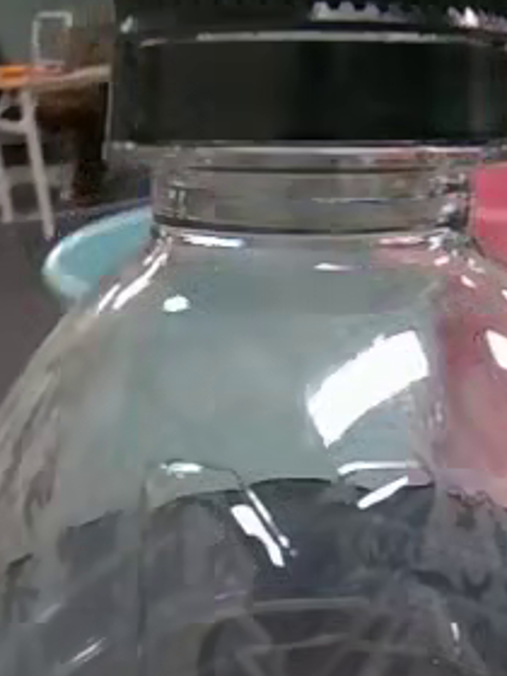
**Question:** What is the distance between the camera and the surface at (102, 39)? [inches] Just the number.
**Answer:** 196.9

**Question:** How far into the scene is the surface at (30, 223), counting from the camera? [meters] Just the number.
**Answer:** 5.377

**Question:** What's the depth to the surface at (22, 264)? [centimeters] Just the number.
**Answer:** 463.9

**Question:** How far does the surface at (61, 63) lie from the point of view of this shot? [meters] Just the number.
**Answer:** 5.021

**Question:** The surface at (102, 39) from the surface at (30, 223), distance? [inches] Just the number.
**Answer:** 41.0

